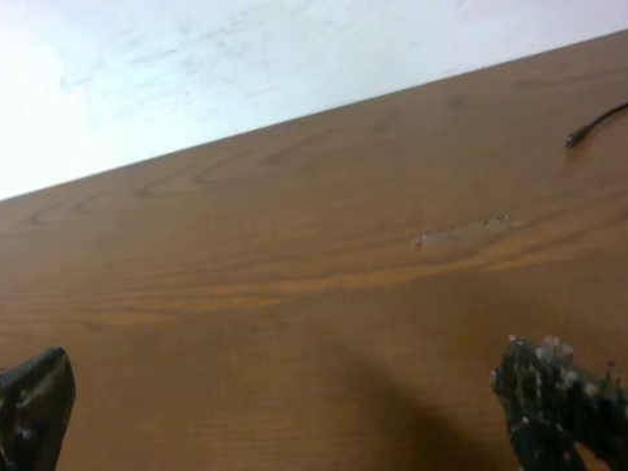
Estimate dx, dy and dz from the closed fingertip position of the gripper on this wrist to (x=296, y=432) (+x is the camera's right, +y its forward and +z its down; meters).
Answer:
(-0.002, 0.160, 0.084)

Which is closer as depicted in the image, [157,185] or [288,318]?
[288,318]

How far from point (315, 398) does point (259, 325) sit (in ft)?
0.262

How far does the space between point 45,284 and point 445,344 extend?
0.429 metres

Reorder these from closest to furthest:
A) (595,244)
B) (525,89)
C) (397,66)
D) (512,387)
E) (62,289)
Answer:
(512,387) < (595,244) < (62,289) < (525,89) < (397,66)

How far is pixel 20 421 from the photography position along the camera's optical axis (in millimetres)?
75

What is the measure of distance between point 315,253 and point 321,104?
0.283m

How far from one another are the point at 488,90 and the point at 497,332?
0.338m

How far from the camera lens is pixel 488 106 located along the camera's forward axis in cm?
48.2

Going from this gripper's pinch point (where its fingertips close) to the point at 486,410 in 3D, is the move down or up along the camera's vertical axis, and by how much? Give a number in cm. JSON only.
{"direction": "down", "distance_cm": 6.0}

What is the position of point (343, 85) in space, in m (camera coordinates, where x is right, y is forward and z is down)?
(0.038, 0.564, -0.198)

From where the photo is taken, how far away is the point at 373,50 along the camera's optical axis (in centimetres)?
53.5

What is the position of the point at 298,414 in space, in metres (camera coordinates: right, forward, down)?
(-0.010, 0.263, 0.111)

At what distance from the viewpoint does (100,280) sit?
0.434 metres

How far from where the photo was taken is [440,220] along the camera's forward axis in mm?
364

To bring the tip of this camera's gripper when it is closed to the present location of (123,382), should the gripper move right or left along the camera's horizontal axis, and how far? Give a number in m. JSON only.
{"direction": "left", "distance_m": 0.140}

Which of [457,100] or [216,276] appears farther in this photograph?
[457,100]

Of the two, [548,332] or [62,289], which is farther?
[62,289]

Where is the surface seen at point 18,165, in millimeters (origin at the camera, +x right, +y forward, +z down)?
(-493, 663, -117)

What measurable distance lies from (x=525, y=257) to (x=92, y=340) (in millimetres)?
360

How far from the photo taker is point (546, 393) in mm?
81

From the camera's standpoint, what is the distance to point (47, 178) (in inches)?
26.63

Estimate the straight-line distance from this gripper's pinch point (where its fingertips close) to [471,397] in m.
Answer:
0.188

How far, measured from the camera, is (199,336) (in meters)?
0.335

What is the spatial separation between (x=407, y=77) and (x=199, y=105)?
28.4 centimetres

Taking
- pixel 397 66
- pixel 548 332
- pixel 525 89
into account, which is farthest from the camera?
pixel 397 66

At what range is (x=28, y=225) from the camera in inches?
23.44
